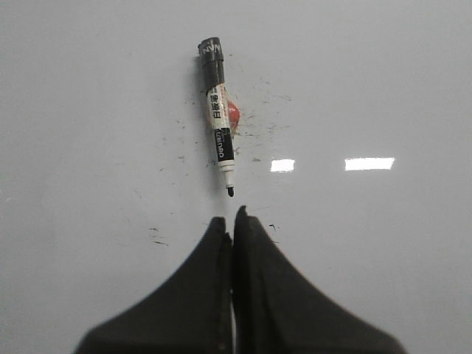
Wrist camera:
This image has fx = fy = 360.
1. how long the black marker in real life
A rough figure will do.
5 in
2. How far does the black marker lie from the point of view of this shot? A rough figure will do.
12 in
